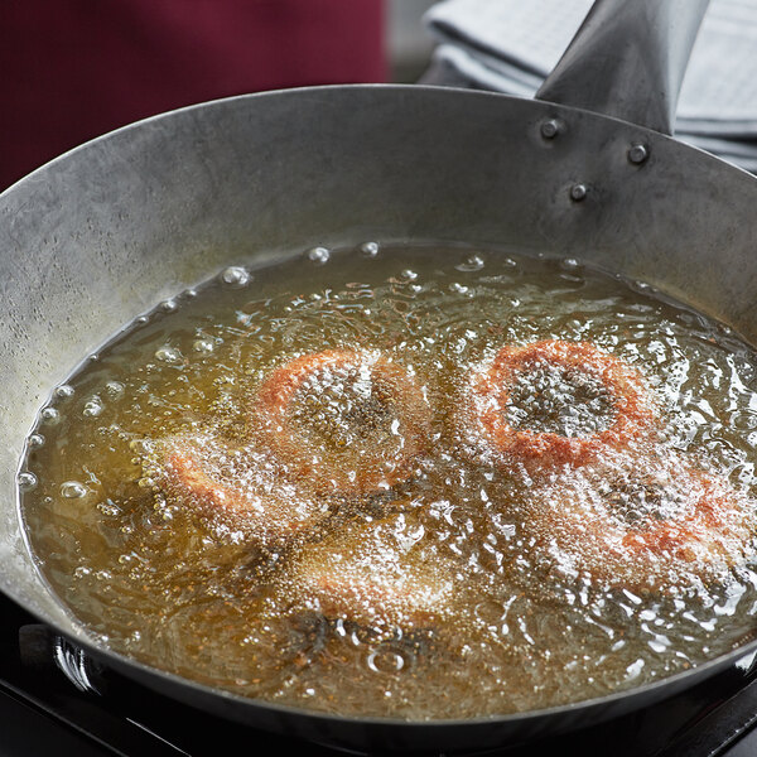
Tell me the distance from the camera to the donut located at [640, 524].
around 547 mm

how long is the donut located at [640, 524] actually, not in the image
around 85 mm

